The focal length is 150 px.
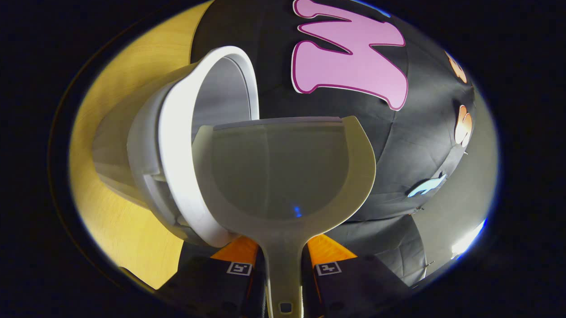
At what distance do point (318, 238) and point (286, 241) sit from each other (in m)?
0.030

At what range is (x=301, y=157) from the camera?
0.522 feet

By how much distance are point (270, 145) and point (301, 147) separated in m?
0.036

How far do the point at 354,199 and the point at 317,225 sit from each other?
0.047m

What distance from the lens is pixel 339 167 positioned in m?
0.153

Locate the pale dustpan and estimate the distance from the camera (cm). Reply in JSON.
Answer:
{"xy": [282, 173], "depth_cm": 15.5}

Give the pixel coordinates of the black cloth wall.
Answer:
[426,146]

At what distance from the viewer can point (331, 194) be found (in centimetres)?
14.6

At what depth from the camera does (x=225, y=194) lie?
0.476 feet

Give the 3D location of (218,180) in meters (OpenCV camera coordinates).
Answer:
(-0.073, 0.027, 0.149)

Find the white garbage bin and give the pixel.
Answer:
(173, 150)

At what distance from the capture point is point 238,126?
6.73 inches

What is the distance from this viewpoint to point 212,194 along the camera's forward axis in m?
0.139

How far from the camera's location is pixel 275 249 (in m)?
0.100

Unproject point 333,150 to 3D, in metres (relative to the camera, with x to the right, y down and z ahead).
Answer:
(0.059, -0.012, 0.160)

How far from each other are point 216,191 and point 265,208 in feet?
0.189

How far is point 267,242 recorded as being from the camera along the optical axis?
10.8 centimetres
